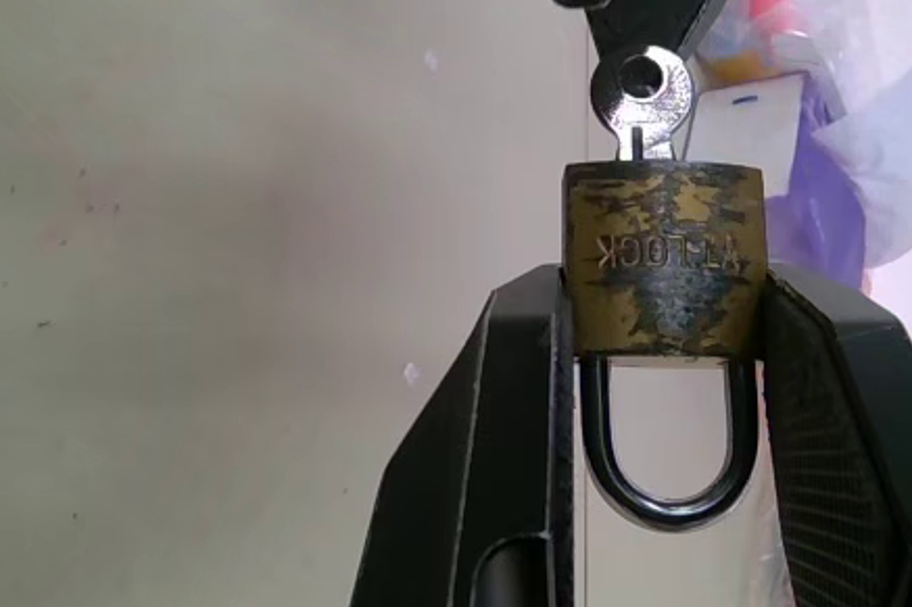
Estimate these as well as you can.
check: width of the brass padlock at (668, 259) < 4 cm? Yep.
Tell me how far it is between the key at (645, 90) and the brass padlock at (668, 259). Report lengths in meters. 0.024 m.
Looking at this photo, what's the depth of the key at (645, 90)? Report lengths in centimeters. 10.6 cm.
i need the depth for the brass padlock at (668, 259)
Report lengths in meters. 0.094 m.
